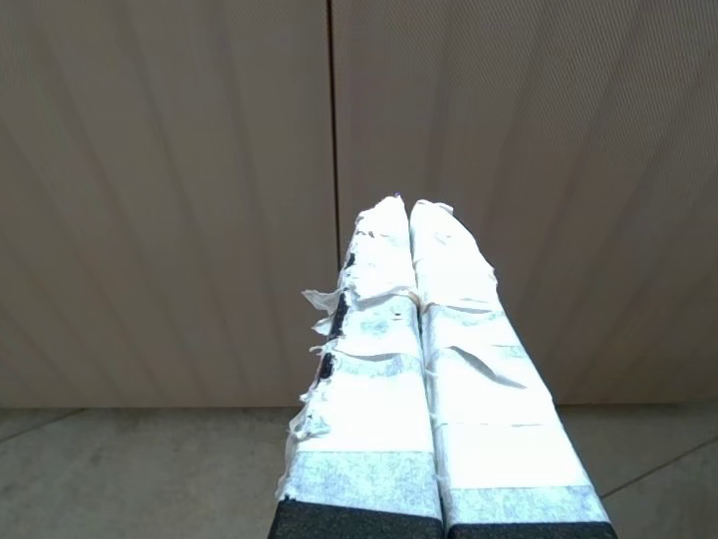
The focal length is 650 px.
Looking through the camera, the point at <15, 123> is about 14.5 inches away.
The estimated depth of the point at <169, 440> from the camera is 30.5 inches.
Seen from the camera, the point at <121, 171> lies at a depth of 15.8 inches.
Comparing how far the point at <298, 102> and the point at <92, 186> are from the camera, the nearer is the point at <298, 102>.
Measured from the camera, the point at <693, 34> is 12.7 inches away.
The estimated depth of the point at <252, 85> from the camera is 13.5 inches.
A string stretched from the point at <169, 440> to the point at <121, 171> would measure 18.3 inches.
